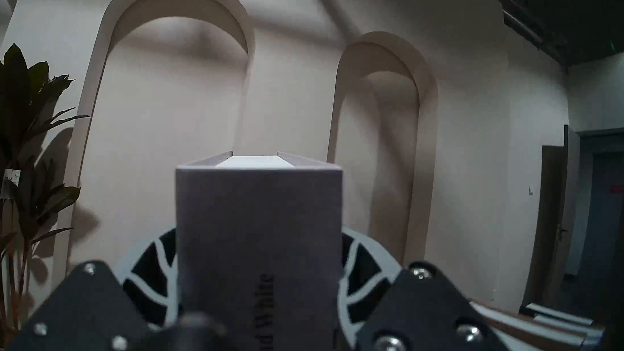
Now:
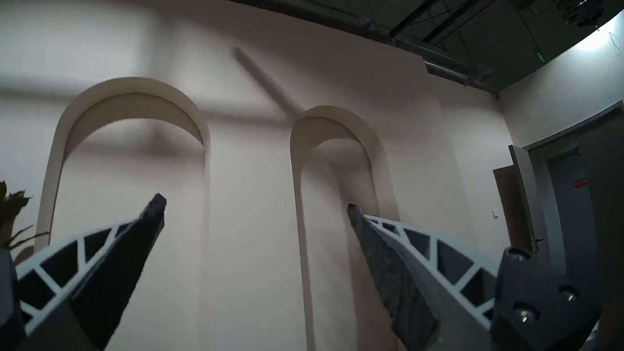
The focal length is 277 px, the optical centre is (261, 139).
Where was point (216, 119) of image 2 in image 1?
[264, 28]
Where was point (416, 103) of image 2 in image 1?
[484, 52]
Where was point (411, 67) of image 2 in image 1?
[488, 12]
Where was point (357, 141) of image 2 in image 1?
[411, 79]
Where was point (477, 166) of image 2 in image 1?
[528, 137]
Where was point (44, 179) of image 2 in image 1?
[88, 66]
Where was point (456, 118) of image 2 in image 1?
[521, 81]
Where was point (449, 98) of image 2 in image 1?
[519, 57]
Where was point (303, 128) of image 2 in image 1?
[355, 53]
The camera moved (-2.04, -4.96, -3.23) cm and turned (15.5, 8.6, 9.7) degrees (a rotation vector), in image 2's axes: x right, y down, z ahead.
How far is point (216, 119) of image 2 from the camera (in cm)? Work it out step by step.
Match in image 1: (264, 28)
Lens distortion: small
Without the rotation = (264, 28) rotated by (-15.5, -8.6, -9.7) degrees = (212, 112)
Shift in y = 112 - 119 = -7 px, too small to triangulate
Depth by eye ≈ 161.9 cm
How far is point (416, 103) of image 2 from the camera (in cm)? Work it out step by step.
Match in image 1: (484, 52)
Lens distortion: too large to triangulate
Depth by eye ≈ 236.6 cm
